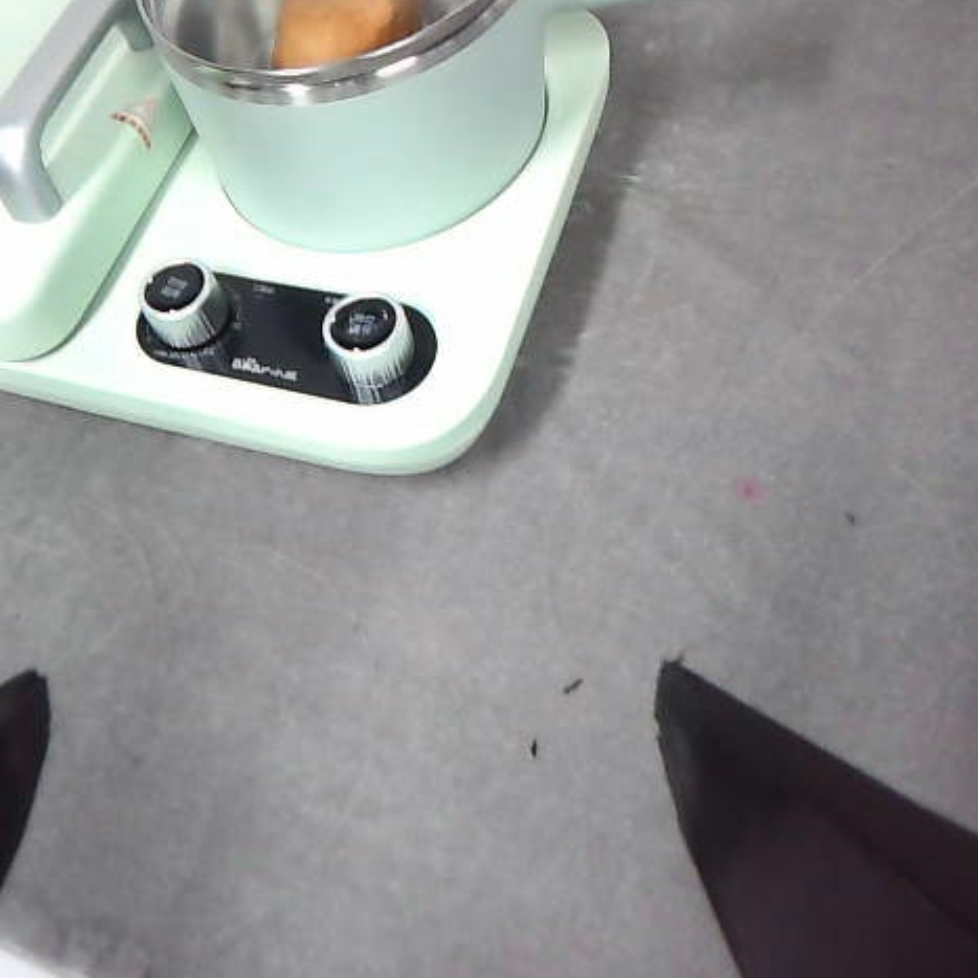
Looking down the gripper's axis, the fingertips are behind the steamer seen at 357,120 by 267 mm.
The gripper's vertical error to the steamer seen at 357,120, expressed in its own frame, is 67 mm up.
